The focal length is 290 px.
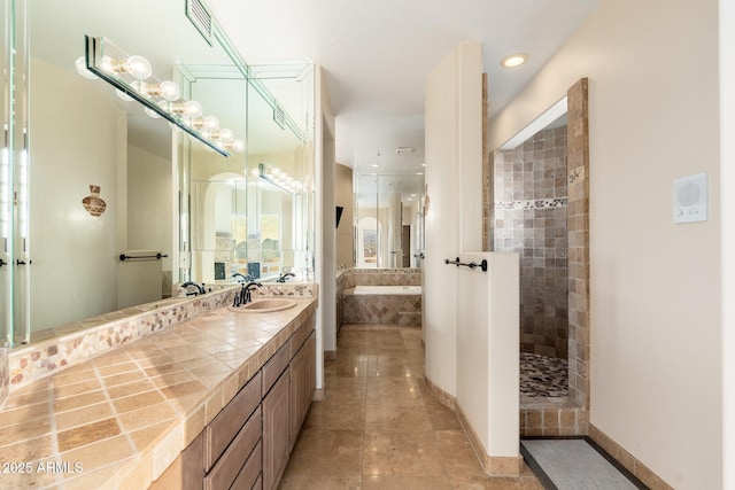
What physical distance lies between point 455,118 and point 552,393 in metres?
2.29

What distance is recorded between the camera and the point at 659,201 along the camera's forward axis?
1444mm

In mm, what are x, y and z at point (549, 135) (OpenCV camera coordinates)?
(2071, -1242, 3314)

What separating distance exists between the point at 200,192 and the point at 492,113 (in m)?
3.12

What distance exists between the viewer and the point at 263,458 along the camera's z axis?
1.25 meters

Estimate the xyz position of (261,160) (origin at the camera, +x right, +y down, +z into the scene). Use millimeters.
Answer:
(-941, -753, 2580)

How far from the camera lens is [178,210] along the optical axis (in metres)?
1.71

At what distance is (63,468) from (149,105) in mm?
1559

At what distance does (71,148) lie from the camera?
1081 mm

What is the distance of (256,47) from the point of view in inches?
88.0

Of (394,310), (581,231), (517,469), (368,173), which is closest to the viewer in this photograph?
(517,469)

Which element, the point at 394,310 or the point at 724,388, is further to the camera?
the point at 394,310

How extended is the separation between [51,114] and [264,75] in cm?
181

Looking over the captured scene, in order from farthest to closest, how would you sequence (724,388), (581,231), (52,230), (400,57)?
(400,57) > (581,231) > (52,230) > (724,388)

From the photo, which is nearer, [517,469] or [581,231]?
[517,469]

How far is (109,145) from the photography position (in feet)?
3.98

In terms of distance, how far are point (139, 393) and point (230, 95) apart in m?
2.18

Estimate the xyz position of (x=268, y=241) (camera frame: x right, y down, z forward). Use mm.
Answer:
(-917, -32, 2689)

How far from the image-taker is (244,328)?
5.04ft

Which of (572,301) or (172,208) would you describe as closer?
(172,208)

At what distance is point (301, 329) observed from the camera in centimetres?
194

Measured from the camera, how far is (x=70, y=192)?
1.07 metres

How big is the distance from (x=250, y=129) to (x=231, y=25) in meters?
0.70
